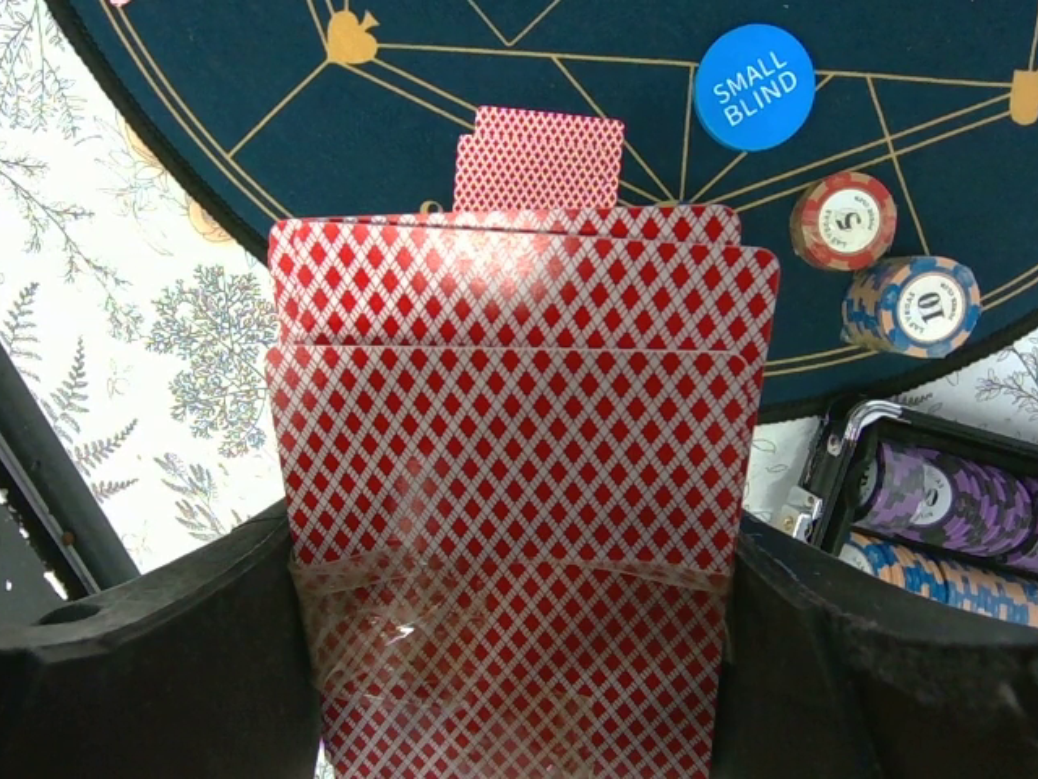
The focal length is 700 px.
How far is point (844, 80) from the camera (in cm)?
29.5
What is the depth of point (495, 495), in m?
0.097
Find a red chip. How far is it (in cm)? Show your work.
Location: (845, 206)
Endpoints: (792, 221), (896, 221)
Span in pixels = 896 - 792 = 104 px
Actual span ≈ 4.3 cm
Distance = focal length · actual span / span in pixels = 700 · 4.3 / 104 = 28.9 cm
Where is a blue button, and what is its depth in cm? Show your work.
Location: (754, 77)
Endpoints: (694, 87), (813, 87)
Span in pixels = 813 - 694 = 119 px
Actual span ≈ 4.9 cm
Distance = focal length · actual span / span in pixels = 700 · 4.9 / 119 = 28.8 cm
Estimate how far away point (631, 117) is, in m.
0.295
